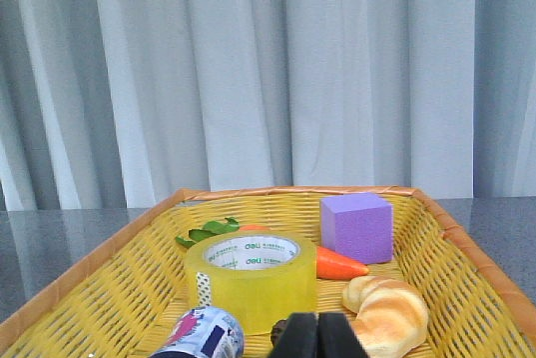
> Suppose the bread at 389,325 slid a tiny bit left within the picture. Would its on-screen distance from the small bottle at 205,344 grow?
No.
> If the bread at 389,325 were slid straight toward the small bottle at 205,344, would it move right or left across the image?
Left.
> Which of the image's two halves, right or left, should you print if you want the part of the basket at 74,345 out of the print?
Right.
